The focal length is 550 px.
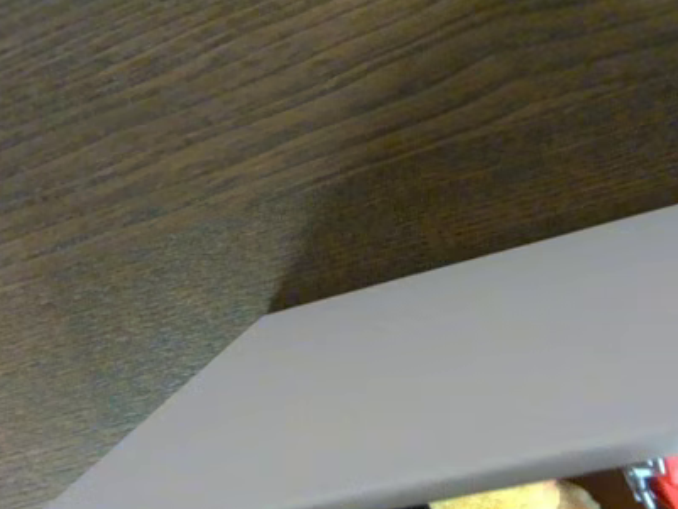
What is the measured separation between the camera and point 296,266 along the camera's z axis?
0.157 meters

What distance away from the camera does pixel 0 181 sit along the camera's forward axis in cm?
17.1

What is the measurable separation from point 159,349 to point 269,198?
0.193 ft

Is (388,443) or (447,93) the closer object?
(388,443)

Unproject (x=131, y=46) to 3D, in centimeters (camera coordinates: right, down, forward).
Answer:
(-5.7, -5.8, 15.6)

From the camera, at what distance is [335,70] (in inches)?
5.76

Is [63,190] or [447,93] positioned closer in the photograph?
[447,93]

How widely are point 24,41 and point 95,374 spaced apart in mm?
101

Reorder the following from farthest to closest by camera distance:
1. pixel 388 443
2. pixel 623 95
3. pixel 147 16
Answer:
1. pixel 147 16
2. pixel 623 95
3. pixel 388 443

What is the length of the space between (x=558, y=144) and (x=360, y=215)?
0.055 meters

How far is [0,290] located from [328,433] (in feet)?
0.493

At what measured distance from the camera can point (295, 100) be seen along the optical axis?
0.150 metres

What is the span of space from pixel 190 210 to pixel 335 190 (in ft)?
0.141

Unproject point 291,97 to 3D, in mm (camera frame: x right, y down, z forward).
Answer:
(-13, -42, 150)

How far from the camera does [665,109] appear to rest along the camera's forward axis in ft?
0.434

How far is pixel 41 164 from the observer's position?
167mm

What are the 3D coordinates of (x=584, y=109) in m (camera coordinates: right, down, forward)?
(0.062, -0.037, 0.136)

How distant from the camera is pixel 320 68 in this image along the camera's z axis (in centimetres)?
14.7

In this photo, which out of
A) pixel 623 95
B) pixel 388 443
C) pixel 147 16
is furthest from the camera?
pixel 147 16

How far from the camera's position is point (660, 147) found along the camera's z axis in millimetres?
134

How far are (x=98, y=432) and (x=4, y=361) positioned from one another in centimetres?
3.8

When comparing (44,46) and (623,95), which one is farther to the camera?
(44,46)

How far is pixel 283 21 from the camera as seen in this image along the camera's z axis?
0.147m
